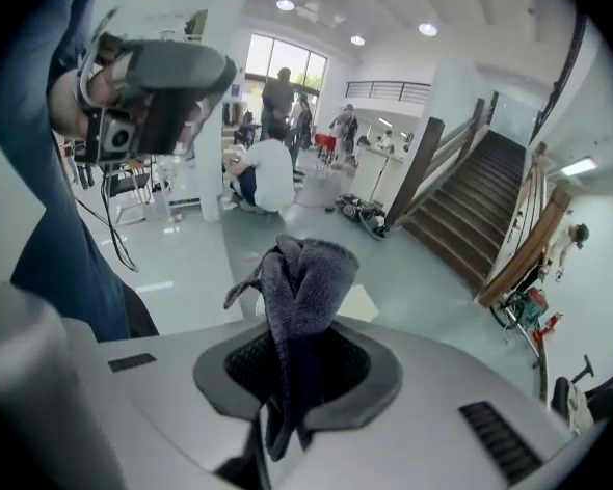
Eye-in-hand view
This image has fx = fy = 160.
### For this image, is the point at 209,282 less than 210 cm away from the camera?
yes

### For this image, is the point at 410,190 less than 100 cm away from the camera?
no

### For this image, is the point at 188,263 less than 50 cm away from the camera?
no

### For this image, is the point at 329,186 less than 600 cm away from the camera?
yes

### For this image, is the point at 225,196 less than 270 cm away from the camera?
yes

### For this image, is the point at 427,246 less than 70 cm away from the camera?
no

